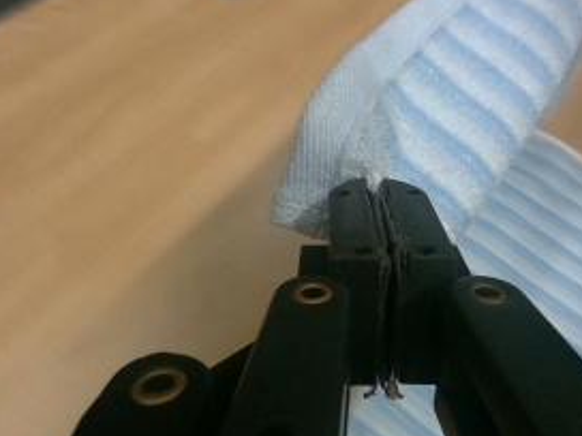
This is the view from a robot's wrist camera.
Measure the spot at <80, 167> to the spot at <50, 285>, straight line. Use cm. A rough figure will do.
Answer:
Approx. 8 centimeters
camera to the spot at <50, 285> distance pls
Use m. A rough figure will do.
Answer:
Approx. 0.27 meters
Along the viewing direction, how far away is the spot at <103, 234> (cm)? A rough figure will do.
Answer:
Approx. 29 centimeters
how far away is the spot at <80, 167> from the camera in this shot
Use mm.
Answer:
Approx. 309 millimeters
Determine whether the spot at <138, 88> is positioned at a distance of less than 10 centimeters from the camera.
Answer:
Nope
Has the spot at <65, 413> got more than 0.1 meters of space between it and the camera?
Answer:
Yep
